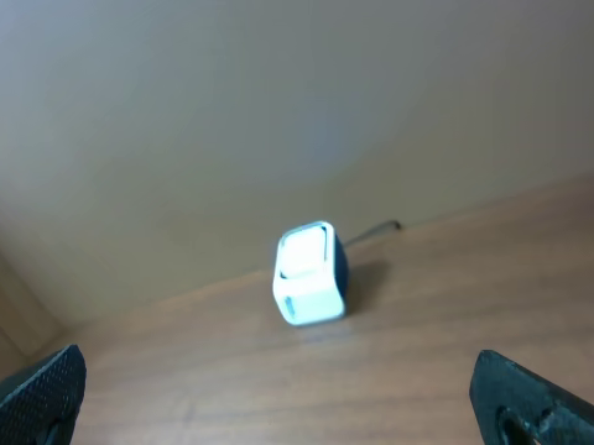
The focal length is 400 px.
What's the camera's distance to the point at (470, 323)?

41.6 cm

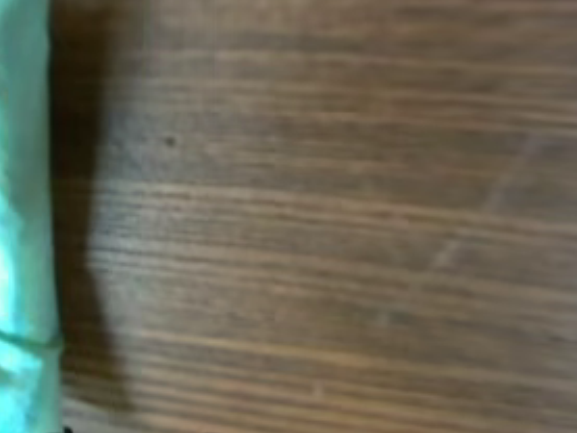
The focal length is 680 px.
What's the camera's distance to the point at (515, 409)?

13.9 cm

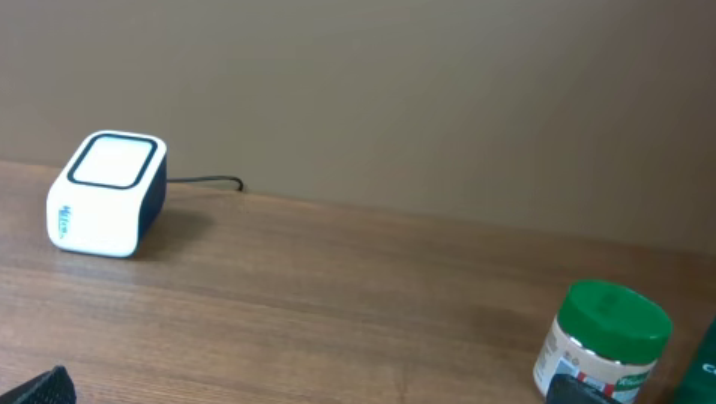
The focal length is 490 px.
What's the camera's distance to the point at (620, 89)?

58.1 cm

